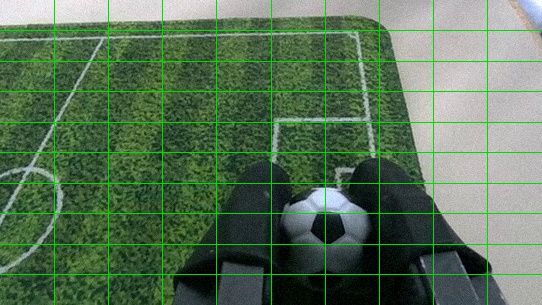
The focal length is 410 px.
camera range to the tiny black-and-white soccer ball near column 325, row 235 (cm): 7.7
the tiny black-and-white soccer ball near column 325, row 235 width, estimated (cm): 1.5
